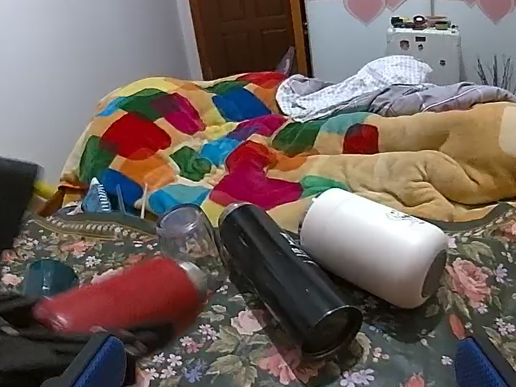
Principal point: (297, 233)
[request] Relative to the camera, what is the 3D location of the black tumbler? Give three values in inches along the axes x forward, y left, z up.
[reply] (14.9, 0.9, -1.0)
